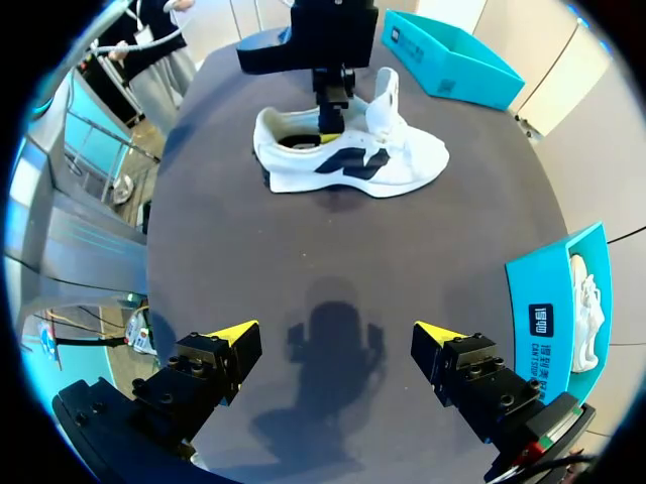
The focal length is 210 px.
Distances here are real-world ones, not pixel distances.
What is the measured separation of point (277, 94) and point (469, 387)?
53.1 centimetres

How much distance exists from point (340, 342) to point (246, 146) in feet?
1.18

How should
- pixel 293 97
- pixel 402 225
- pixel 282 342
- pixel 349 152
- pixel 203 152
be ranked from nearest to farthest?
1. pixel 349 152
2. pixel 282 342
3. pixel 402 225
4. pixel 203 152
5. pixel 293 97

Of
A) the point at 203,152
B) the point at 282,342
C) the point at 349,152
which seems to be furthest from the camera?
the point at 203,152

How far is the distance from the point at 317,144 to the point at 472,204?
0.28m

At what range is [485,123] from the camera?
0.37 metres

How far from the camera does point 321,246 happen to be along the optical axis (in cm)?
29.3

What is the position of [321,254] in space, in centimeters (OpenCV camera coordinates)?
(-2.1, 0.9, 29.1)

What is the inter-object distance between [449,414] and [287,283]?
346mm

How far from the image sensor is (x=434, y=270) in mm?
288

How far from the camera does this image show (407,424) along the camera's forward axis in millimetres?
234

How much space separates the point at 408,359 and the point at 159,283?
42.3cm

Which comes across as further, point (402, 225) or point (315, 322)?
point (402, 225)

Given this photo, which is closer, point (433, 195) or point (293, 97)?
point (433, 195)

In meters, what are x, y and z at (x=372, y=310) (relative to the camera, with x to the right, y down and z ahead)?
(0.048, 0.083, 0.275)

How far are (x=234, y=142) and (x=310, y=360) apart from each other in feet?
1.29

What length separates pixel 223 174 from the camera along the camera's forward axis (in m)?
0.32

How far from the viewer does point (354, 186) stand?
30.4 cm

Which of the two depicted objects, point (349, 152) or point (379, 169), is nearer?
point (349, 152)

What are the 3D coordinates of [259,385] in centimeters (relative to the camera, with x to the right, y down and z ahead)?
(-11.2, 20.0, 24.7)

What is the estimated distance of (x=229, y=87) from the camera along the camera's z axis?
38.2cm

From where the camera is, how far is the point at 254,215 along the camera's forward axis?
0.30 metres

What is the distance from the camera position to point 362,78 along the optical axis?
383mm
